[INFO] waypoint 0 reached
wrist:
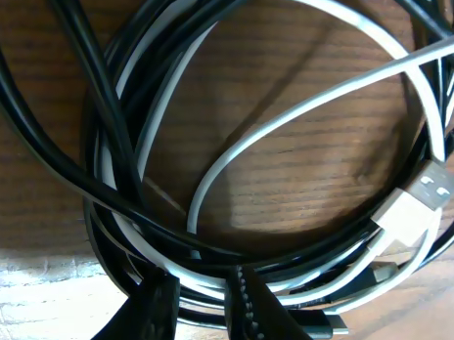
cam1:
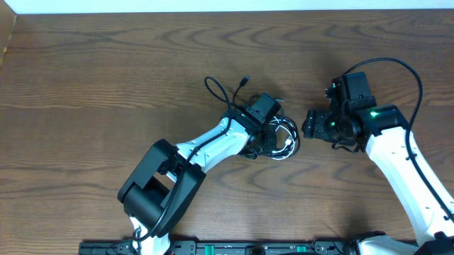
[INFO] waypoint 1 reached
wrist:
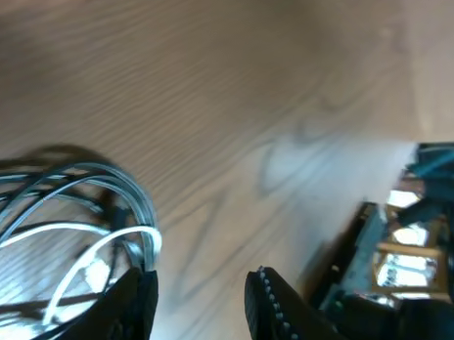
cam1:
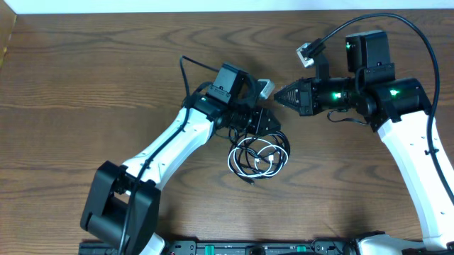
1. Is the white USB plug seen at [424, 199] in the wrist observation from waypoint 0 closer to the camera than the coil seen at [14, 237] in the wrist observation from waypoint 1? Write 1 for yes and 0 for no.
1
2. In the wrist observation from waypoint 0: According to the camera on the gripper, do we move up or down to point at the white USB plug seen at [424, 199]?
up
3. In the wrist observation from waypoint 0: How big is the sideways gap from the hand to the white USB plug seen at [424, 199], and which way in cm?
right: 7.0
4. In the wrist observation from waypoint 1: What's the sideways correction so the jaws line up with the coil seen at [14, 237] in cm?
left: 10.5
